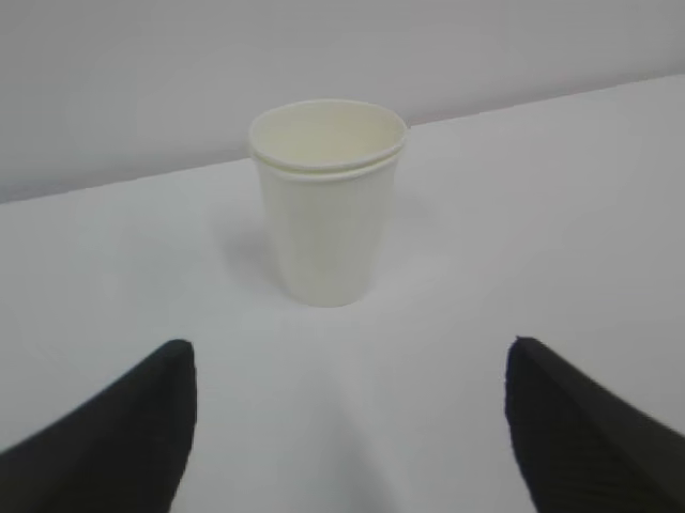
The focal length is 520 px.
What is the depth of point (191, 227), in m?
0.33
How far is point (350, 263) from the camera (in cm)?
25.2
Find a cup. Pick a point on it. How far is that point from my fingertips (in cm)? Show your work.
Where the fingertips would meet: at (352, 377), depth ≈ 12.0 cm
Cup: at (328, 201), depth ≈ 22.4 cm
Ahead = object depth - fingertip depth = 22.4 - 12.0 = 10.4 cm
Right of the fingertips ≈ -0.8 cm
Down from the fingertips ≈ -4.8 cm
Straight-line distance = √(ahead² + right² + down²) = √(10.4² + (-0.8)² + (-4.8)²) = 11.5 cm
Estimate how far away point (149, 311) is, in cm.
26.5
